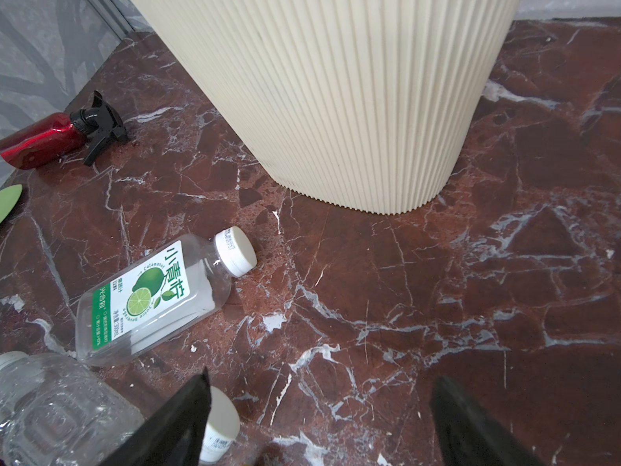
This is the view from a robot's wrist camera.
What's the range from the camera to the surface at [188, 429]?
8.0 cm.
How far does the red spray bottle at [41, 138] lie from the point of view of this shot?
39.9 cm.
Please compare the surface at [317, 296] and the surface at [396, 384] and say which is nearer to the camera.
The surface at [396, 384].
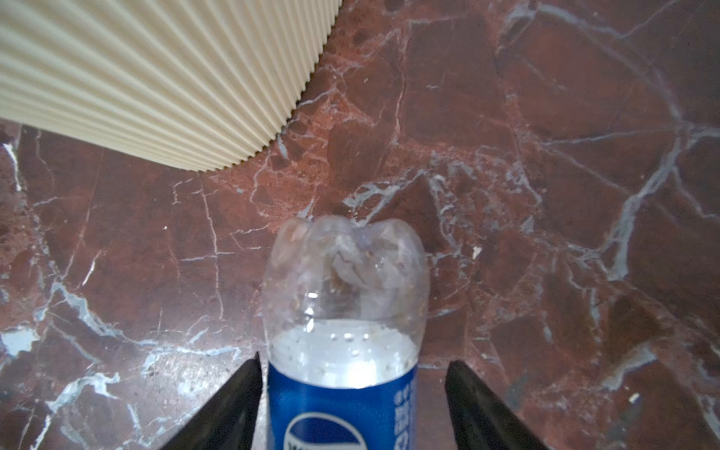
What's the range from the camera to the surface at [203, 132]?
9.8 cm.
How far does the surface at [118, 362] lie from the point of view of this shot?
13.7 cm.
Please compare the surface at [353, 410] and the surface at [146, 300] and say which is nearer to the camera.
The surface at [353, 410].
